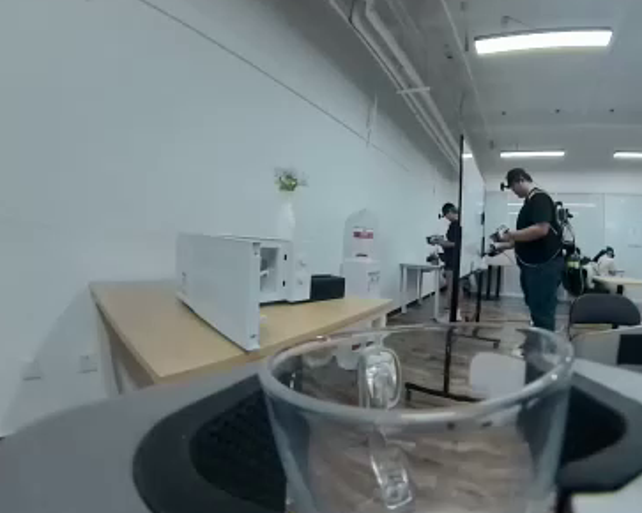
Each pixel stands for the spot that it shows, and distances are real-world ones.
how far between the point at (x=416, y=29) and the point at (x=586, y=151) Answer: Approximately 4.83 m
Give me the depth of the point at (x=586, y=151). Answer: Approximately 3.49 m
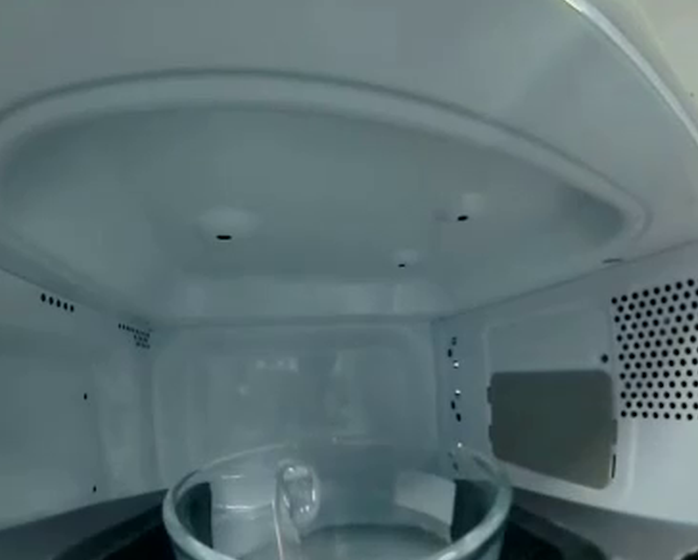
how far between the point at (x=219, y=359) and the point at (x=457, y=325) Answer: Approximately 0.22 m
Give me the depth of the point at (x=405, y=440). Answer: Approximately 0.26 m
